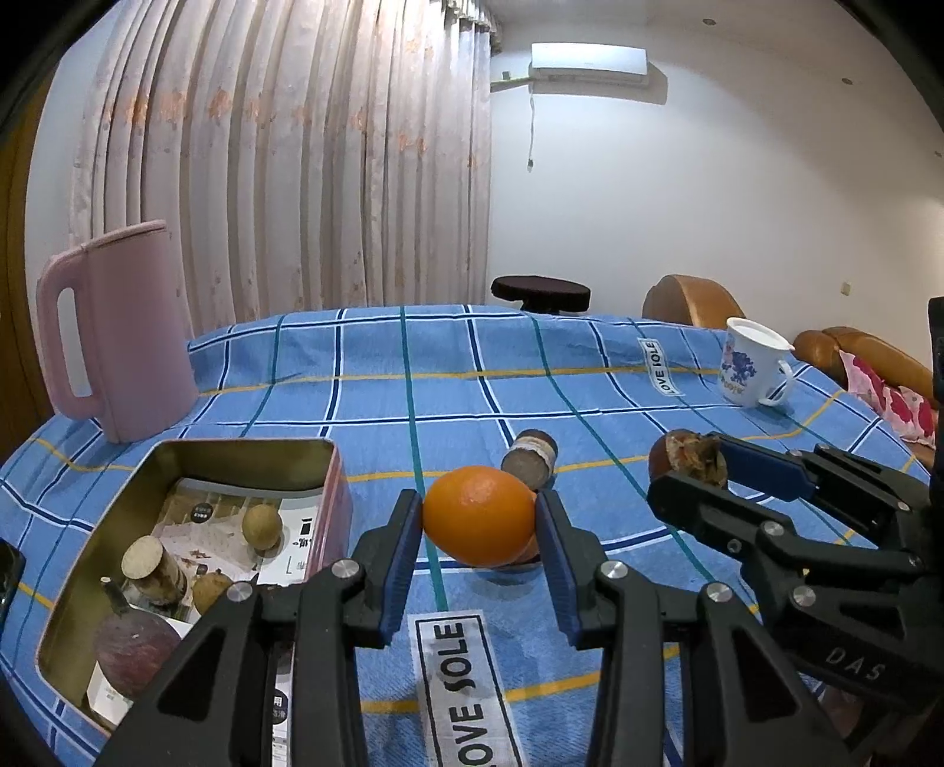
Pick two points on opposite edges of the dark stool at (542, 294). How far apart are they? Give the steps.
True size ≈ 58.3 cm
Opposite edges: (491, 288), (589, 301)
Apparent size = sqrt((589 - 491)^2 + (301 - 288)^2) = 99 px
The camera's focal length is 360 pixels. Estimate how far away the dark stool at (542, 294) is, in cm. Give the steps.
Distance from the camera = focal length * true size / apparent size = 360 * 58.3 / 99 = 212.0 cm
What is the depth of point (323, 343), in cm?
38.5
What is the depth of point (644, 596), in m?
0.07
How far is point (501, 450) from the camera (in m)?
0.28
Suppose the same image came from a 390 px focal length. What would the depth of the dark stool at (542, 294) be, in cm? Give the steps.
Distance from the camera = focal length * true size / apparent size = 390 * 58.3 / 99 = 229.7 cm
